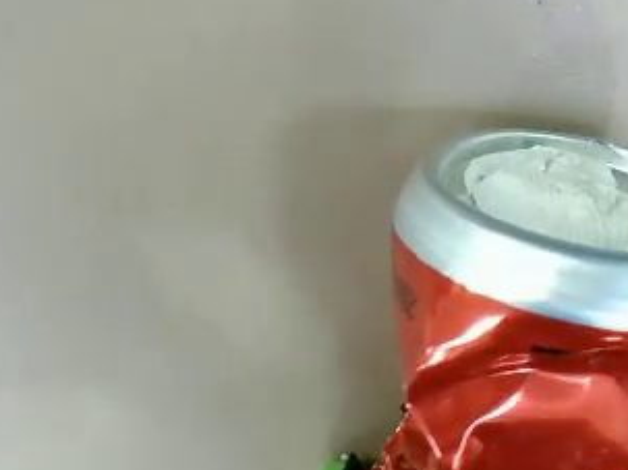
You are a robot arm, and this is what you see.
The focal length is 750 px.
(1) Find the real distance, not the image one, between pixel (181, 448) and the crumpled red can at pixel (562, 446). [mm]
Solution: 85 millimeters
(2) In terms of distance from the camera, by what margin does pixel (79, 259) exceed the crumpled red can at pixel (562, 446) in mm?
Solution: 40 millimeters
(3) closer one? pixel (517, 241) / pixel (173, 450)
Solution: pixel (517, 241)
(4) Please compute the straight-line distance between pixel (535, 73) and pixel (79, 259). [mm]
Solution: 84 millimeters
